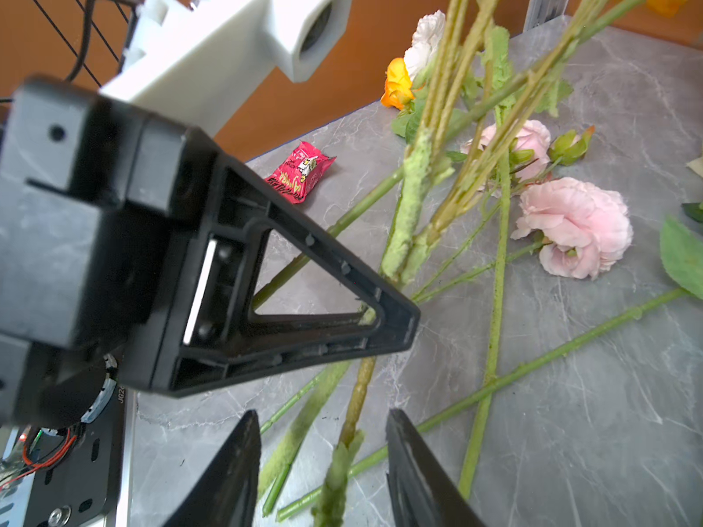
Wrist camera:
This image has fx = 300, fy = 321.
The point at <463, 290> is it farther from camera than the point at <585, 99>? Write 1 for yes and 0 for no.

0

Give the 3D distance separating the point at <593, 153> and the point at <598, 378>. Report lengths in inches. Say it as you would aloud.

Nine inches.

As seen in the photo, which lies farther from the camera: the point at <559, 491> or the point at <500, 320>?

The point at <500, 320>.

Depth reading at the point at <593, 153> (inches)? Say it as you would aloud.

Thirteen inches.

From where this photo was taken, how far away is the point at <252, 54> (inches)? Say it as you would aloud.

Four inches.

